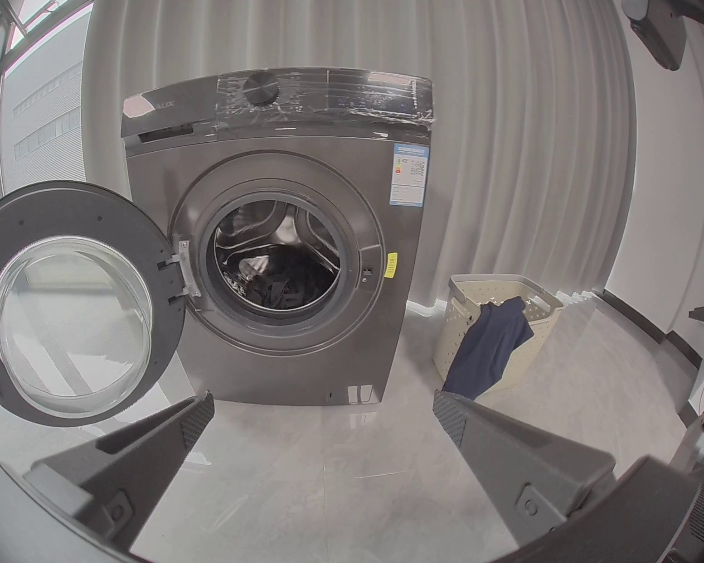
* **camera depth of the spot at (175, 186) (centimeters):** 35.1
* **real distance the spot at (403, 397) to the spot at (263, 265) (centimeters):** 65.5
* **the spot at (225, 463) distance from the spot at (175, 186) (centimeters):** 68.4
